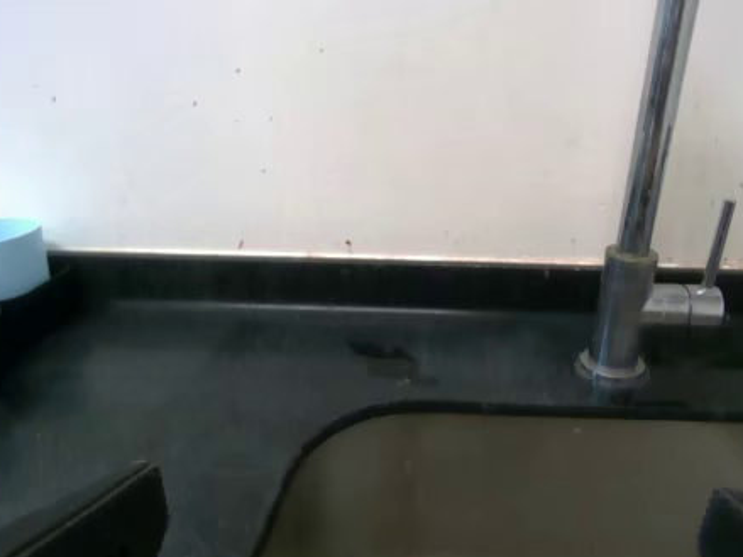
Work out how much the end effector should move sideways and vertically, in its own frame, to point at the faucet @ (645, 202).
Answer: Right 13.7 cm, then down 3.6 cm.
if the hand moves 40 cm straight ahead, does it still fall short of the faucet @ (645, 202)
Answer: No.
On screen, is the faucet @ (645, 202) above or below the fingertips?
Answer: Above.
